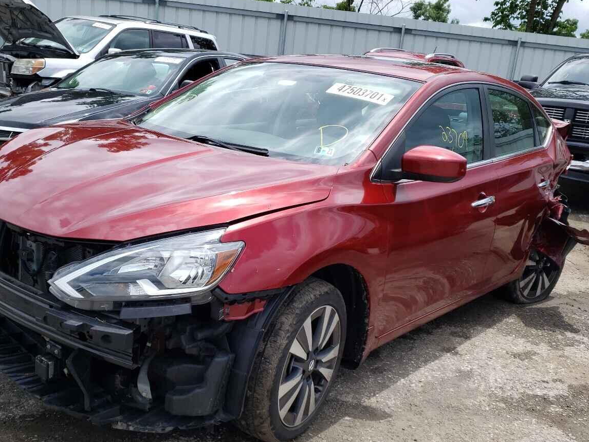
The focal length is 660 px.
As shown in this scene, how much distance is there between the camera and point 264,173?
2851mm

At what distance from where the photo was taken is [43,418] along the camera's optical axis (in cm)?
285

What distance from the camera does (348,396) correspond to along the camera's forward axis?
3.42m

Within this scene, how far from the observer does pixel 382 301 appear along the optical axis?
10.7ft

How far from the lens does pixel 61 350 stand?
2395 millimetres

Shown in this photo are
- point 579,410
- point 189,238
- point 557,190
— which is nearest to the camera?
point 189,238

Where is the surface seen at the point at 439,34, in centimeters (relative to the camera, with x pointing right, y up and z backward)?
(387, 497, -1795)

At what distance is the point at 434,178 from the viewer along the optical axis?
308 centimetres

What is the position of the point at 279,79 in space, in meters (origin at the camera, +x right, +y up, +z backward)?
(-0.09, 0.81, -3.81)

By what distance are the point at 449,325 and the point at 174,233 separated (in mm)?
2776

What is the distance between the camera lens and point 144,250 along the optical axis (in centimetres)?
234

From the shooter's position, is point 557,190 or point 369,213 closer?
point 369,213

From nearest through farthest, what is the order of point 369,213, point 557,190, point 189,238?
point 189,238, point 369,213, point 557,190

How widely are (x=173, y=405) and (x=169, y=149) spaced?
4.18ft

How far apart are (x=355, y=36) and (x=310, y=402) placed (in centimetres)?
1548

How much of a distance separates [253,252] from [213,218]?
0.64 ft

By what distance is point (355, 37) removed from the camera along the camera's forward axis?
17.3 m

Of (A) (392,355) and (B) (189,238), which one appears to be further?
(A) (392,355)

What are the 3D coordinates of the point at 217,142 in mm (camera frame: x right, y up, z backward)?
(-391, 400, -3340)

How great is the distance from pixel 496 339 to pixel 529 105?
65.9 inches

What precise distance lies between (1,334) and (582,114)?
7408 mm

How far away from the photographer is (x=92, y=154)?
3018 mm
